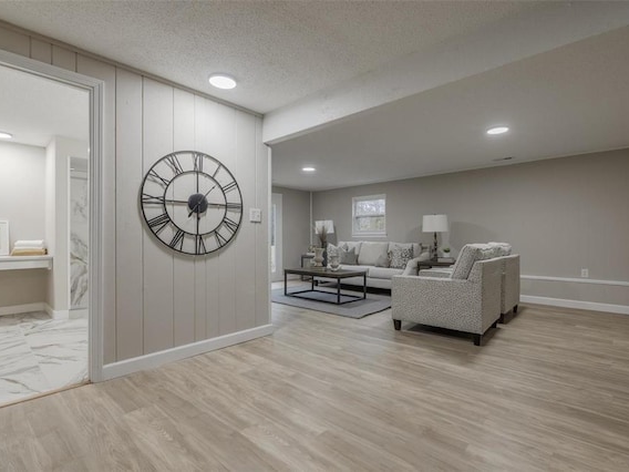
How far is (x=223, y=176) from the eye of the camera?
2837 mm

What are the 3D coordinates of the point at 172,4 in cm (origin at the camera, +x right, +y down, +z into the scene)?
(-73, -120, 169)

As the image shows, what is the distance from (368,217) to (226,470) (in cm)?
596

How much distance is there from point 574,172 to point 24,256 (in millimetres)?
7083

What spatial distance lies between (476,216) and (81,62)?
17.5 feet

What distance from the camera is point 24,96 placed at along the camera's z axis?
110 inches

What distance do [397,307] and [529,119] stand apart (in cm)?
227

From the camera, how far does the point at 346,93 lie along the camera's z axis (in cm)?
250

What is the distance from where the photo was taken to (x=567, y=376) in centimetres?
218

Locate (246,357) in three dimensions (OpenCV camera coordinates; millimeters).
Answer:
(-543, 974, 2603)

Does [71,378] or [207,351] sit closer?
[71,378]

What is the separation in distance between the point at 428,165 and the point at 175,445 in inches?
192

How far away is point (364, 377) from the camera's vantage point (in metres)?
2.21

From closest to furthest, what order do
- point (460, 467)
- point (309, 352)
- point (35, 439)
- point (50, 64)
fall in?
point (460, 467)
point (35, 439)
point (50, 64)
point (309, 352)

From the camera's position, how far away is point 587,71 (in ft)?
6.87

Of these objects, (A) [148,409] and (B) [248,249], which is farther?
(B) [248,249]

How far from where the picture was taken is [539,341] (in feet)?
9.55

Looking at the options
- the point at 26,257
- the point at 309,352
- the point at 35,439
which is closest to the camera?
the point at 35,439

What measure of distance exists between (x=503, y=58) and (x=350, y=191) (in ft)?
17.6

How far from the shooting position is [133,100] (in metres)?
2.35

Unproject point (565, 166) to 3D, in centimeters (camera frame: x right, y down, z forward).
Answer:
(355, -98, 442)

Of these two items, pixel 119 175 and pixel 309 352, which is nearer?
pixel 119 175

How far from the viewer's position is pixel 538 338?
3.01 meters
